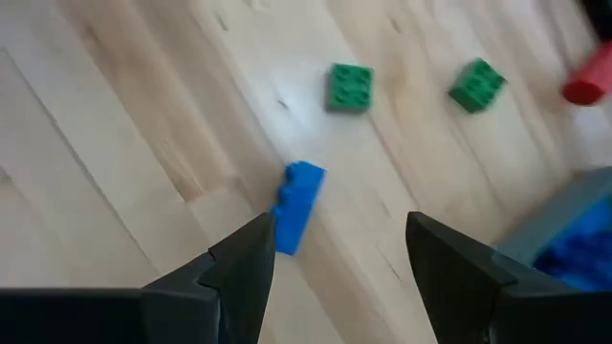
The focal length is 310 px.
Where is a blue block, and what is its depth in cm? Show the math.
Position in the image: (304, 176)
Edge pixels: (277, 250), (308, 163)
Apparent size = sqrt((308 - 277)^2 + (250 - 163)^2) = 92 px
True size: about 6.4 cm
Depth = focal length * true size / apparent size = 310 * 6.4 / 92 = 21.6 cm
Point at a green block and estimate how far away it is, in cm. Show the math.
Position in the image: (479, 84)
Edge pixels: (461, 73), (492, 100)
Apparent size = sqrt((492 - 461)^2 + (100 - 73)^2) = 41 px
True size: about 3.5 cm
Depth = focal length * true size / apparent size = 310 * 3.5 / 41 = 26.5 cm
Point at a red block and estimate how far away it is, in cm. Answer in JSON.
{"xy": [587, 87], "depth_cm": 27.3}
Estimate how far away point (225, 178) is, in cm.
23.9
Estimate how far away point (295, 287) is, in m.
0.249
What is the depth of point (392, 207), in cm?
26.3
